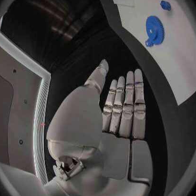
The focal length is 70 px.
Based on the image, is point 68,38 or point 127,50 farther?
point 68,38

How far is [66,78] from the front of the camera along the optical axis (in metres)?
1.026

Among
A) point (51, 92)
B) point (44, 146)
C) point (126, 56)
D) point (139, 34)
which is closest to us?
point (139, 34)

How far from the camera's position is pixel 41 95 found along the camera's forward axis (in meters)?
1.160

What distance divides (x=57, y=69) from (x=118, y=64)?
58.83 inches

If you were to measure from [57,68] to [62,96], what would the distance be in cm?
85.7

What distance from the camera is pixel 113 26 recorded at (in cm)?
36.5

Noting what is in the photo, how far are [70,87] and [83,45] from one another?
0.678 meters

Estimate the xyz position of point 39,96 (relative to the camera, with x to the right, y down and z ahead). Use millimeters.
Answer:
(-1324, -12, 1100)

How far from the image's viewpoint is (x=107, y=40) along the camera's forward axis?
0.806m

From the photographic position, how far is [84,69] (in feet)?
2.848

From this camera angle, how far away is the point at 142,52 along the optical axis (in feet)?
0.674

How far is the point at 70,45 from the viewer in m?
1.055

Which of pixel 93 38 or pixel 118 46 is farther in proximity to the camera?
pixel 93 38

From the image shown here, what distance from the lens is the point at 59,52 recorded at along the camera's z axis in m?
1.113

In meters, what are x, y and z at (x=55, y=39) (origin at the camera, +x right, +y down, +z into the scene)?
(-0.818, -0.891, 0.873)

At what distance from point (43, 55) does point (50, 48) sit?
28.5 cm
